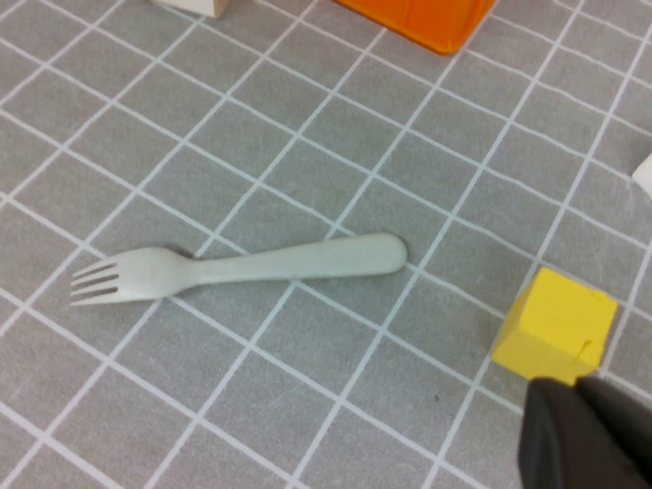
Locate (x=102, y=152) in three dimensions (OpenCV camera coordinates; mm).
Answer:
(-115, -55, 320)

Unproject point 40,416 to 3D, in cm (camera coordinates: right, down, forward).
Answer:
(-11.7, 6.5, 25.5)

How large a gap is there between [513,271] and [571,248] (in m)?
0.035

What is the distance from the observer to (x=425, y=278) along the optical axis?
11.85 inches

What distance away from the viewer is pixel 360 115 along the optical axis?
348mm

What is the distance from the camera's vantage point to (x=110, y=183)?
312mm

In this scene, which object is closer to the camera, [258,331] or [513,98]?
[258,331]

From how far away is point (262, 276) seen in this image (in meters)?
0.289

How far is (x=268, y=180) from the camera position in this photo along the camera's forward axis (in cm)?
32.1

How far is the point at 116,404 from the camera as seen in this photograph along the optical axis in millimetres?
260

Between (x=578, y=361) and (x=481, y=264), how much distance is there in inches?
2.84

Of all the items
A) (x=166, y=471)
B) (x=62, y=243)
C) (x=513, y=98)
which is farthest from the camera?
(x=513, y=98)

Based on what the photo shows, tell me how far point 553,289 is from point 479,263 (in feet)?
0.163

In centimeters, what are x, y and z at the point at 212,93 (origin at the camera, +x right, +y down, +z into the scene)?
(-6.3, -9.2, 34.6)

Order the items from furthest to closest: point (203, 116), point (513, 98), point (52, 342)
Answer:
point (513, 98)
point (203, 116)
point (52, 342)

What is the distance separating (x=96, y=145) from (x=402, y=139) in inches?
6.41

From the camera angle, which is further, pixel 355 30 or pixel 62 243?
pixel 355 30

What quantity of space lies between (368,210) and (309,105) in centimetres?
7.6

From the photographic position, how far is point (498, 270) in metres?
0.307

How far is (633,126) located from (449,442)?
222mm

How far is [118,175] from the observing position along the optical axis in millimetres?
314

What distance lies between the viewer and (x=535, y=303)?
0.260 m

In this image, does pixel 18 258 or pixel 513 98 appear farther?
pixel 513 98
